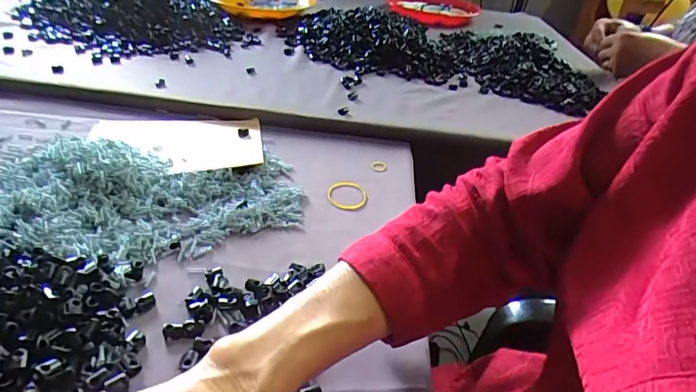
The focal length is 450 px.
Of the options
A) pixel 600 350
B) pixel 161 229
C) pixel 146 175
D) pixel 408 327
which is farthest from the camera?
pixel 146 175

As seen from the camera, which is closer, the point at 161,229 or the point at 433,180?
the point at 161,229

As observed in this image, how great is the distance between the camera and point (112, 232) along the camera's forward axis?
41.1cm

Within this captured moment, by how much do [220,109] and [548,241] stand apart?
0.49m

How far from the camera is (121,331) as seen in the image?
33.2 cm

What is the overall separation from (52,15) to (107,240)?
0.70 metres

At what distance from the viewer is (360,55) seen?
83.9 cm

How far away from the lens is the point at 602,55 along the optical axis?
2.734 feet

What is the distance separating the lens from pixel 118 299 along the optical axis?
1.166 ft

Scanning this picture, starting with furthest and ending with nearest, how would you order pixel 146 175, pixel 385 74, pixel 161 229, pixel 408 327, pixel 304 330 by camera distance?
pixel 385 74 → pixel 146 175 → pixel 161 229 → pixel 408 327 → pixel 304 330

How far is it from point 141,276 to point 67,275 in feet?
0.18

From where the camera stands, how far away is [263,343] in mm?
247

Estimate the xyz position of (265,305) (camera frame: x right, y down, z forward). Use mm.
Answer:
(-67, 89, 368)

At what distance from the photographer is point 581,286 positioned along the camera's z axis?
265 millimetres

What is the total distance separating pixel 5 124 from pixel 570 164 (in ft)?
2.18

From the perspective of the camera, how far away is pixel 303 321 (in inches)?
10.20

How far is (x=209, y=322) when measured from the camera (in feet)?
1.17

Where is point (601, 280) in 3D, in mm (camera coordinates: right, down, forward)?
(142, 47, 253)

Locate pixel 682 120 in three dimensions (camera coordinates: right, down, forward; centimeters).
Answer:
(16.5, -3.7, 22.2)

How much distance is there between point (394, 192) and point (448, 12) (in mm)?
879

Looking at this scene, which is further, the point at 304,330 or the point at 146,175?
the point at 146,175

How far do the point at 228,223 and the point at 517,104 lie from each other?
540mm

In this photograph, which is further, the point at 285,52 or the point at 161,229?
the point at 285,52
